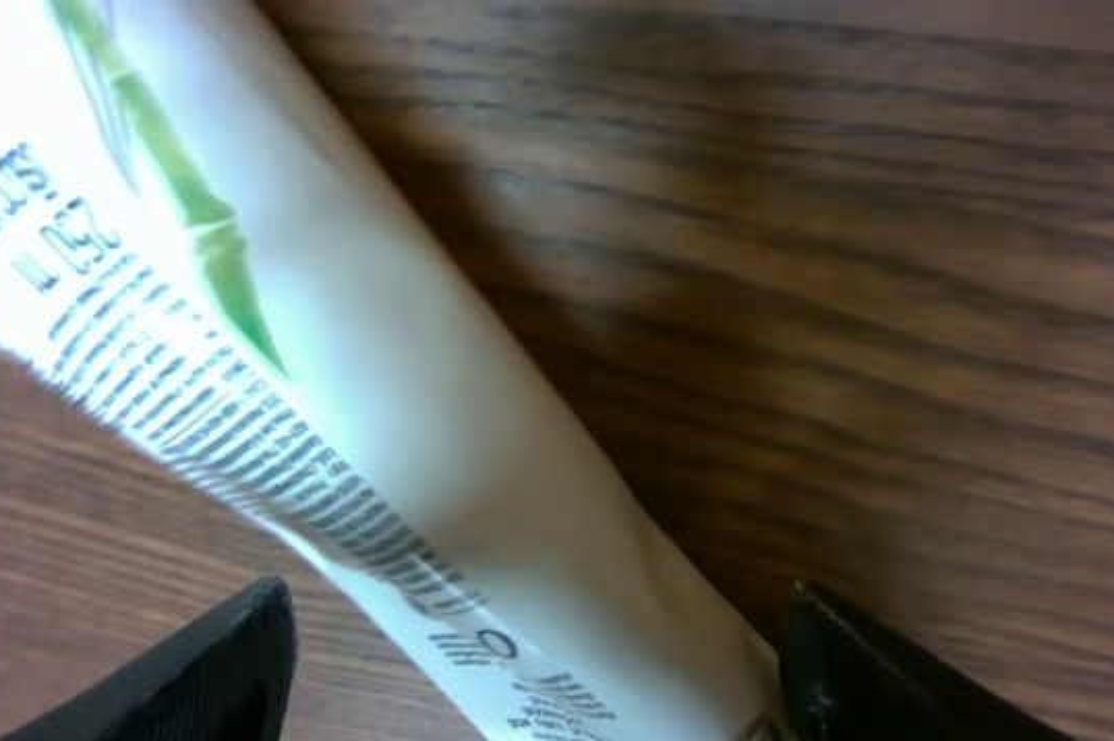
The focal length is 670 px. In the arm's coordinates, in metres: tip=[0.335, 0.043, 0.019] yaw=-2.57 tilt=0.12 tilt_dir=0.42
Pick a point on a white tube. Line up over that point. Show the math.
White tube: at (156, 224)
Where the gripper would land: (532, 616)
Error right in the image: about -0.045 m
Error up in the image: about 0.054 m
Image right, in the arm's axes = (cos(yaw), sin(yaw)) = (cos(-2.57), sin(-2.57)) = (-0.841, -0.541)
Image up, in the arm's axes = (-sin(yaw), cos(yaw)) = (0.541, -0.841)
Move = error right * image right + error up * image up = -0.045 * (-0.841, -0.541) + 0.054 * (0.541, -0.841) = (0.067, -0.021) m
New position = tip + move = (0.335, 0.043) + (0.067, -0.021) = (0.402, 0.022) m
Distance to move = sqrt(0.067^2 + (-0.021)^2) = 0.070 m
Already lined up (within 0.02 m)? 0.070 >= 0.02, so no
